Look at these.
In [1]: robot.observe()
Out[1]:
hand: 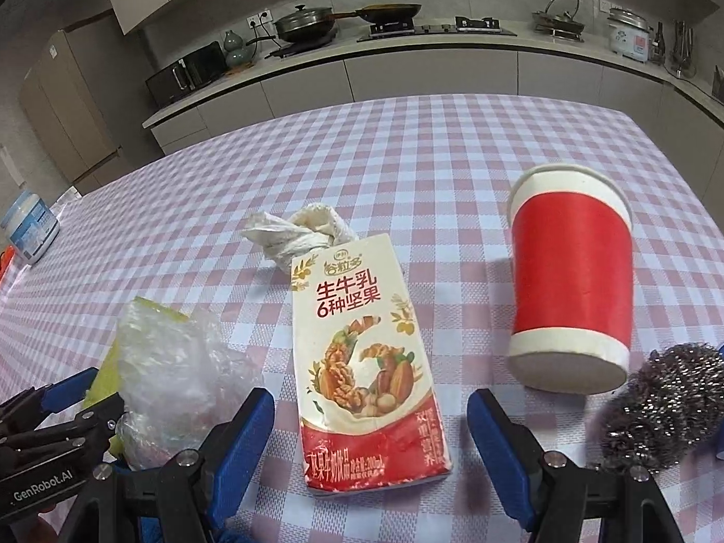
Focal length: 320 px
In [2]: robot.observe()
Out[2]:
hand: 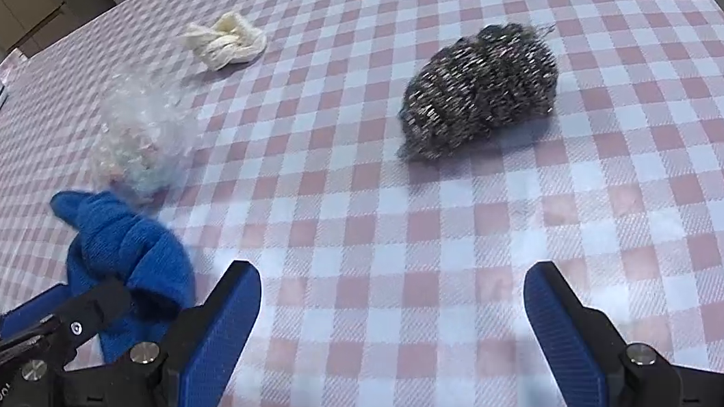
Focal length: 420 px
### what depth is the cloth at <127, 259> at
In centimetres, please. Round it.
17

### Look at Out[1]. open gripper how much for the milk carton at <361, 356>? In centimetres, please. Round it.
5

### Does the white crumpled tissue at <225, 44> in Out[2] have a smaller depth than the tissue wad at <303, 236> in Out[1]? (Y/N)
N.

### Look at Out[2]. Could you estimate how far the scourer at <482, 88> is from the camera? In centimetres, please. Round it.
16

